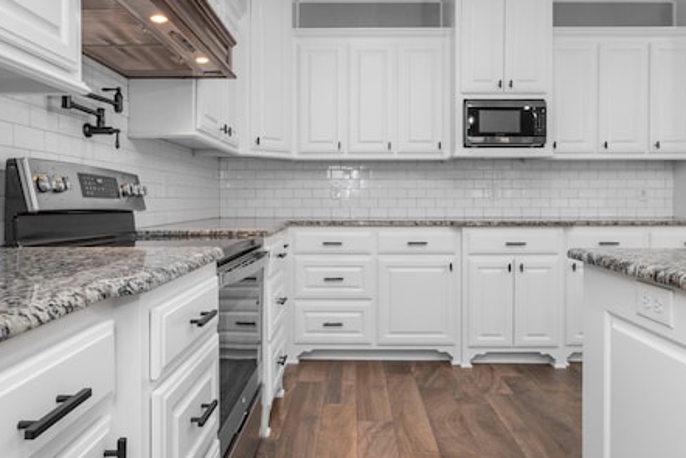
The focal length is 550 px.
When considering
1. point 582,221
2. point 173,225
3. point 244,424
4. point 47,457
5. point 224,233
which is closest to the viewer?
point 47,457

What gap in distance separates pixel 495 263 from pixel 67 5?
2866 mm

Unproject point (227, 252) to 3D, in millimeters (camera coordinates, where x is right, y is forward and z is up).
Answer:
(-367, 1734, -73)

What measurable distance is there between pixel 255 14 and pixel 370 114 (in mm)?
1012

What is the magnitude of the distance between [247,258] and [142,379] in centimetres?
97

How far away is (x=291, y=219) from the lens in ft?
12.1

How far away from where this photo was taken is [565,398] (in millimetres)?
2936

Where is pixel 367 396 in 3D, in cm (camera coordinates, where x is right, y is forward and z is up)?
(13, 294, -89)

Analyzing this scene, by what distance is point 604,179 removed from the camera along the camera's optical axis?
4144 mm

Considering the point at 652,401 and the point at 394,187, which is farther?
the point at 394,187

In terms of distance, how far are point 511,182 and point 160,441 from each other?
352 cm

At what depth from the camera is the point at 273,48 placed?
3603 mm

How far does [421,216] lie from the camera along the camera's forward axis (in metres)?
4.14

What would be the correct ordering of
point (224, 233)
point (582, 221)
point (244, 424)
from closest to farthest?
1. point (244, 424)
2. point (224, 233)
3. point (582, 221)

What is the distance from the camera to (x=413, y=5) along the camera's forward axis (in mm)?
4082

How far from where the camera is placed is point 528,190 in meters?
4.13

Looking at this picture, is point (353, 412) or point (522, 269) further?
point (522, 269)

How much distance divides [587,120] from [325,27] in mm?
2038

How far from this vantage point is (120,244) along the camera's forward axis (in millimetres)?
1854

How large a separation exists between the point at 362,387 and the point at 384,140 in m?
1.69

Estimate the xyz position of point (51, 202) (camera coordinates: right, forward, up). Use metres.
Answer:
(-0.90, 1.69, 0.08)

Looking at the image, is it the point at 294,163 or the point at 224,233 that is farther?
the point at 294,163

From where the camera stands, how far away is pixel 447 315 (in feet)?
11.8
